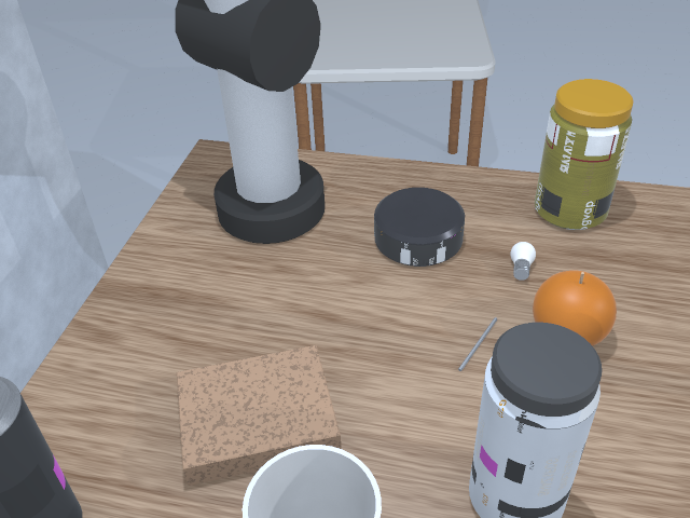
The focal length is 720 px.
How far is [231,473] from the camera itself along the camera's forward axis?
0.51 m

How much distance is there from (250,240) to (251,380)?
0.616 feet

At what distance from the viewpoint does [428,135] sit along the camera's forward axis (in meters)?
2.14

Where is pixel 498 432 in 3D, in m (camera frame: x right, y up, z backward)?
(0.087, -0.098, -0.408)

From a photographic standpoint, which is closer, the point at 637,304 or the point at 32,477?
the point at 32,477

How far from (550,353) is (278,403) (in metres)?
0.22

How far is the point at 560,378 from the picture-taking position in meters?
0.39

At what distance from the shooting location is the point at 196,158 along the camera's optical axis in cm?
82.0

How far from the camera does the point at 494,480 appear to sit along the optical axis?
0.44 metres

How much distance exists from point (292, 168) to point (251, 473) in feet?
0.97

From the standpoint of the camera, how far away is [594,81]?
0.66 m

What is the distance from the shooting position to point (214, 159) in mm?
817

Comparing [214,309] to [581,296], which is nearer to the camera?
[581,296]

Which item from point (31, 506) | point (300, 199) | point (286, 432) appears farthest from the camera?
point (300, 199)

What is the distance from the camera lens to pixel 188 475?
49.7 cm

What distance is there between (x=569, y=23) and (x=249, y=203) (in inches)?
92.51

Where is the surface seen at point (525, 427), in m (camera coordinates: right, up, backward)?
(0.098, -0.091, -0.389)
